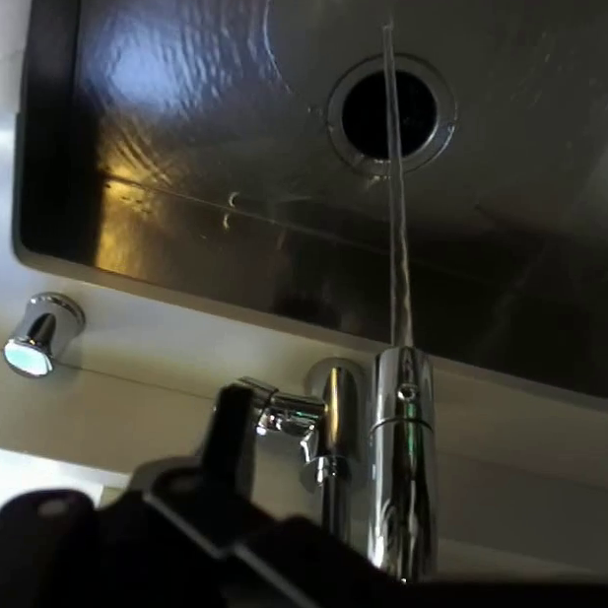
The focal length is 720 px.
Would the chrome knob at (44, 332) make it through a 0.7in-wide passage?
no
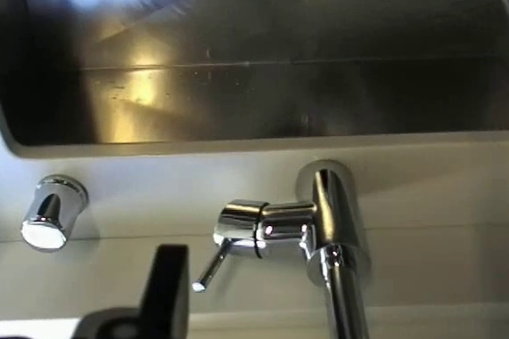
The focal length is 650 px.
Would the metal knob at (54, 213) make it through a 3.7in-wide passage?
yes
